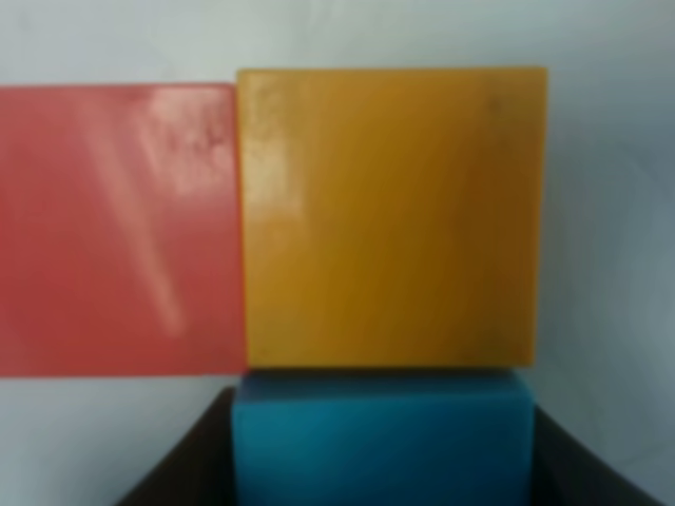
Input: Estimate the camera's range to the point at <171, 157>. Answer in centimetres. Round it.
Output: 9
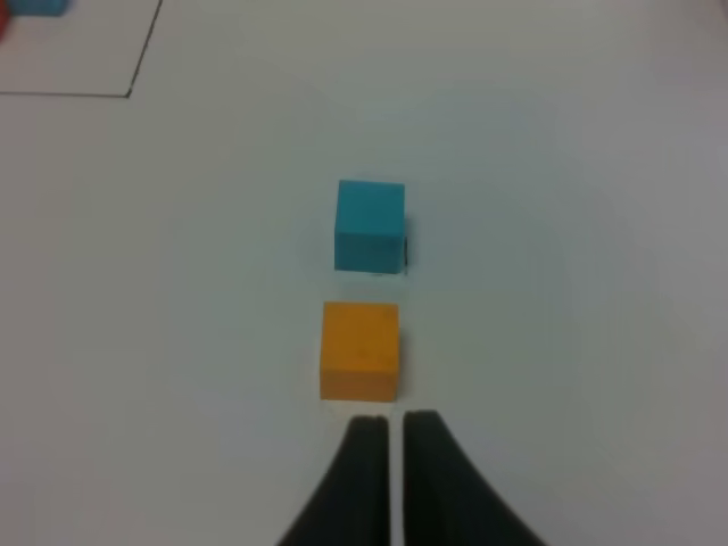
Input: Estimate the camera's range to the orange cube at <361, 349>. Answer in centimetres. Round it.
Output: 36
